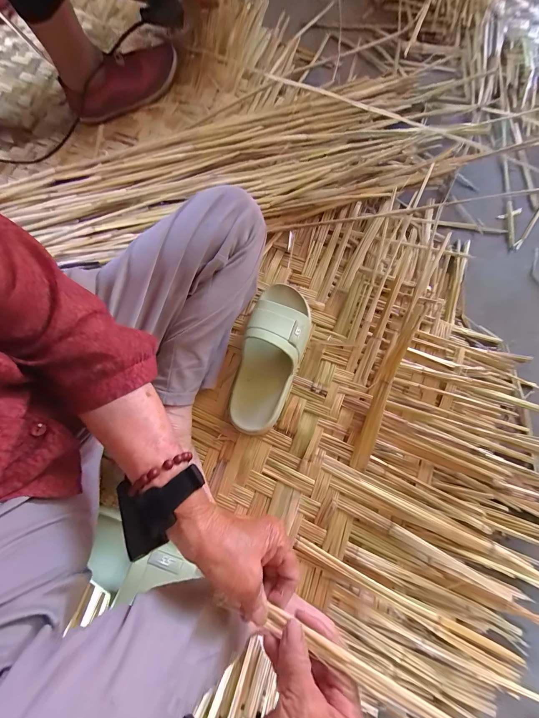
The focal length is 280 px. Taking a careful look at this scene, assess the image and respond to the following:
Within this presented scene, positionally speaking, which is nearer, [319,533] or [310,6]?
[319,533]

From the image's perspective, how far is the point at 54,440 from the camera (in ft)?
0.84

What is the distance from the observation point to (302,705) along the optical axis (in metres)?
0.18

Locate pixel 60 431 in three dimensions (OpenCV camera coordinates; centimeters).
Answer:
(-19.3, 6.7, 26.1)

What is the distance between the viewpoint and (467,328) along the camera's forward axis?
1.550ft

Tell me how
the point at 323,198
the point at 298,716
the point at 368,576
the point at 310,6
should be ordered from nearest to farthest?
the point at 298,716, the point at 368,576, the point at 323,198, the point at 310,6

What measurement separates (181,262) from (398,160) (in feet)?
1.55

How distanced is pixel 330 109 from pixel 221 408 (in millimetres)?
598

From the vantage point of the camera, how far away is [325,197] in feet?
1.64

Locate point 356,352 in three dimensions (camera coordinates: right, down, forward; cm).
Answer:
(13.4, -1.1, 43.8)

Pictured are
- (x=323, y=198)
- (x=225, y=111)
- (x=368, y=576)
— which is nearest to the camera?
(x=368, y=576)

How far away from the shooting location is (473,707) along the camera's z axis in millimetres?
335

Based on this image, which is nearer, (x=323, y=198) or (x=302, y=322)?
(x=302, y=322)

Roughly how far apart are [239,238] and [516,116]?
599mm

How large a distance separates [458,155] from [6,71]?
1.02m

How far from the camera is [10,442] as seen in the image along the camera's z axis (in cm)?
20.8

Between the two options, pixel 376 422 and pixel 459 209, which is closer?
pixel 376 422

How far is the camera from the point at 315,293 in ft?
1.59

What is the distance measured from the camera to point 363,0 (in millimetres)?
784

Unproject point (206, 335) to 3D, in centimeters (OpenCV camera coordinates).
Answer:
(-8.9, -3.3, 40.2)

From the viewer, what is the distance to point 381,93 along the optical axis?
561mm

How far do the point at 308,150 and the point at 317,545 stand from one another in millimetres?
660

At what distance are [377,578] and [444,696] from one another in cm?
14.0
